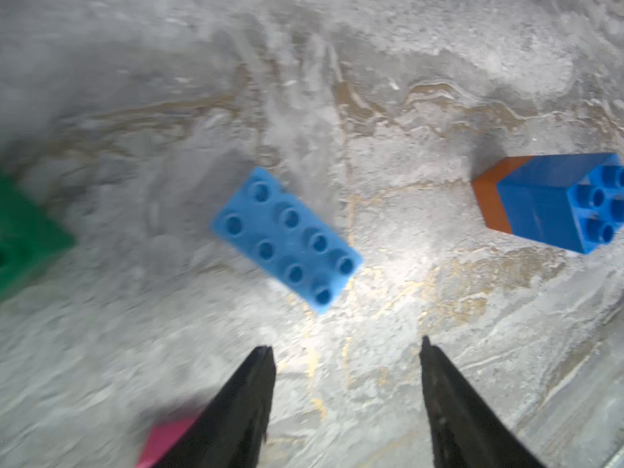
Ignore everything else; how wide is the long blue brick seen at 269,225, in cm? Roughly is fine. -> Approximately 3 cm.
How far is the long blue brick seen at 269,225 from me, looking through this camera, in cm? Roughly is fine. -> 12 cm.
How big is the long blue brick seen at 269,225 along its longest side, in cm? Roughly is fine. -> Roughly 6 cm.
